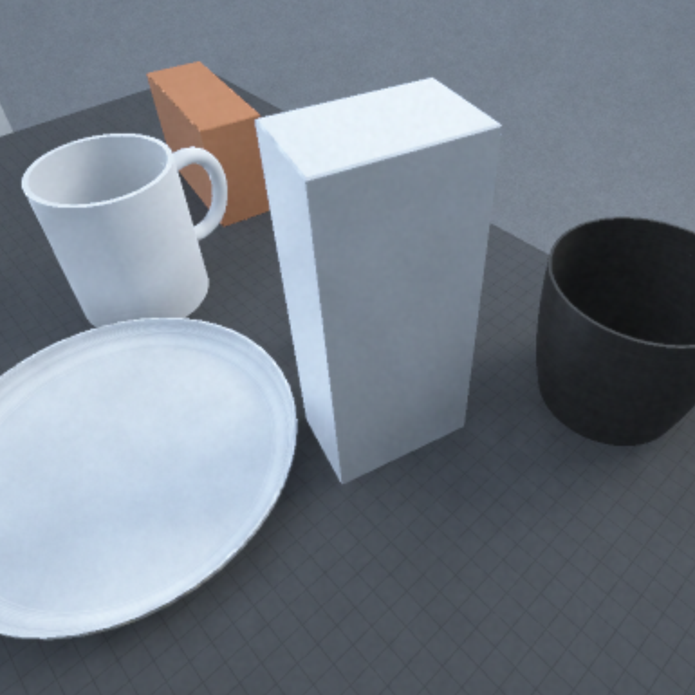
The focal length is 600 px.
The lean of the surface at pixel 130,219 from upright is 0 deg.
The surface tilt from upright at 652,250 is 1 deg.
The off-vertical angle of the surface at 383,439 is 0 deg.
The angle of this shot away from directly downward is 43 deg.
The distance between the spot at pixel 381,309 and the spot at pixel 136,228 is 17 centimetres.
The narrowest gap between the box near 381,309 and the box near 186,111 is 19 centimetres.
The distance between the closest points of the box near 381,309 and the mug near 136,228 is 12 centimetres.
